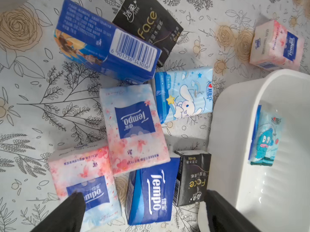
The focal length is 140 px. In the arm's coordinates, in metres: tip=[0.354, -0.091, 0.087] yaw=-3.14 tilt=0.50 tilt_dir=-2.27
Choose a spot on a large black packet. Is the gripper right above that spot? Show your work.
Large black packet: at (148, 21)
Where the gripper would land: (119, 156)
Offset right in the picture ≈ 0.025 m
Offset up in the picture ≈ 0.131 m
Picture right, in the arm's axes = (cos(yaw), sin(yaw)) = (cos(-3.14), sin(-3.14)) = (-1.000, -0.002)
Picture up, in the arm's axes = (-sin(yaw), cos(yaw)) = (0.002, -1.000)
Move = offset right · picture right + offset up · picture up = 0.025 · (-1.000, -0.002) + 0.131 · (0.002, -1.000) = (-0.025, -0.131) m
Goal = tip + move = (0.354, -0.091) + (-0.025, -0.131) = (0.329, -0.222) m
Length of the move = √((-0.025)² + (-0.131)²) = 0.133 m
Lined up (within 0.02 m)? 0.133 ≥ 0.02, so no
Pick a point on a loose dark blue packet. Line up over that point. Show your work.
Loose dark blue packet: at (152, 191)
Where the gripper would land: (119, 156)
Offset right in the picture ≈ 0.030 m
Offset up in the picture ≈ -0.029 m
Picture right, in the arm's axes = (cos(yaw), sin(yaw)) = (cos(-3.14), sin(-3.14)) = (-1.000, -0.002)
Picture up, in the arm's axes = (-sin(yaw), cos(yaw)) = (0.002, -1.000)
Move = offset right · picture right + offset up · picture up = 0.030 · (-1.000, -0.002) + (-0.029) · (0.002, -1.000) = (-0.030, 0.029) m
Goal = tip + move = (0.354, -0.091) + (-0.030, 0.029) = (0.324, -0.062) m
Length of the move = √((-0.030)² + 0.029²) = 0.042 m
Lined up to begin with (within 0.02 m)? 0.042 ≥ 0.02, so no
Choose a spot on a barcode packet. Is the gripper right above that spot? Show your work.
Barcode packet: at (107, 45)
Where the gripper would land: (119, 156)
Offset right in the picture ≈ -0.017 m
Offset up in the picture ≈ 0.097 m
Picture right, in the arm's axes = (cos(yaw), sin(yaw)) = (cos(-3.14), sin(-3.14)) = (-1.000, -0.002)
Picture up, in the arm's axes = (-sin(yaw), cos(yaw)) = (0.002, -1.000)
Move = offset right · picture right + offset up · picture up = -0.017 · (-1.000, -0.002) + 0.097 · (0.002, -1.000) = (0.017, -0.097) m
Goal = tip + move = (0.354, -0.091) + (0.017, -0.097) = (0.371, -0.188) m
Length of the move = √(0.017² + (-0.097)²) = 0.098 m
Lined up (within 0.02 m)? 0.098 ≥ 0.02, so no
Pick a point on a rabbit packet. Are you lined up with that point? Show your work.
Rabbit packet: at (184, 94)
Where the gripper would land: (119, 156)
Offset right in the picture ≈ 0.065 m
Offset up in the picture ≈ 0.067 m
Picture right, in the arm's axes = (cos(yaw), sin(yaw)) = (cos(-3.14), sin(-3.14)) = (-1.000, -0.002)
Picture up, in the arm's axes = (-sin(yaw), cos(yaw)) = (0.002, -1.000)
Move = offset right · picture right + offset up · picture up = 0.065 · (-1.000, -0.002) + 0.067 · (0.002, -1.000) = (-0.065, -0.067) m
Goal = tip + move = (0.354, -0.091) + (-0.065, -0.067) = (0.289, -0.158) m
Length of the move = √((-0.065)² + (-0.067)²) = 0.093 m
Lined up (within 0.02 m)? 0.093 ≥ 0.02, so no
